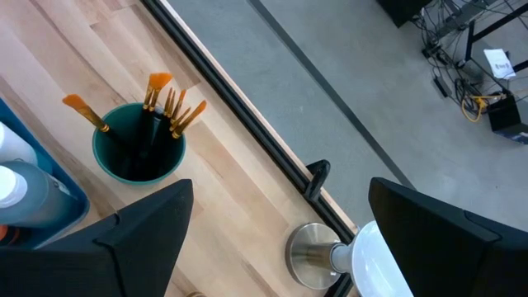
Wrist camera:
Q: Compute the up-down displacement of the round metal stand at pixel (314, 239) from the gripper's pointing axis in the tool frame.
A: 236 mm down.
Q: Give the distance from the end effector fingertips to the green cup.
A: 238 mm.
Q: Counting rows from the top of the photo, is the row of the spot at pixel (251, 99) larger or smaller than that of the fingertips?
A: Smaller.
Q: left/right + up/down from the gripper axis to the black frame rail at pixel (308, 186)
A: 66 mm to the right, 169 mm down.
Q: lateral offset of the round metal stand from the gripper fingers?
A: 72 mm to the right.
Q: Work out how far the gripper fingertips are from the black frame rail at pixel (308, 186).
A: 358 mm.
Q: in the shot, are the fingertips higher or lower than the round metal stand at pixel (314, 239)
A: Higher.
